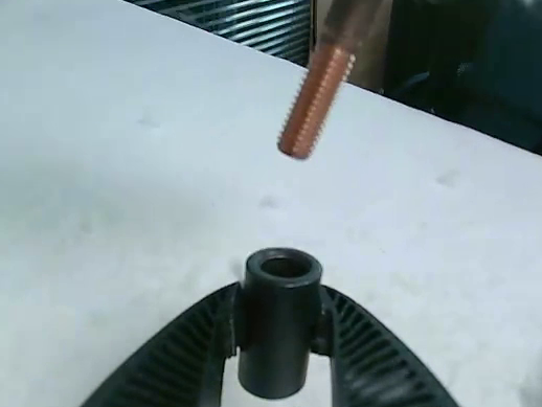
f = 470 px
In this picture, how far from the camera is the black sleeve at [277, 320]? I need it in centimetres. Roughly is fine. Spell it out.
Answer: Twelve centimetres.
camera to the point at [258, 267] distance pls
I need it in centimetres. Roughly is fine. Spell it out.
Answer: Twelve centimetres.
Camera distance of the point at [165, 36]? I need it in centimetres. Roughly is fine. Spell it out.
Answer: Fifty-six centimetres.
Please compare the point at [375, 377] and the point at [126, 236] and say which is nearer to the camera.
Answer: The point at [375, 377].
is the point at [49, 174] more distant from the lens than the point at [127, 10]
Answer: No.
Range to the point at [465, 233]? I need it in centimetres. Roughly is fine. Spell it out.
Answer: Thirty-two centimetres.
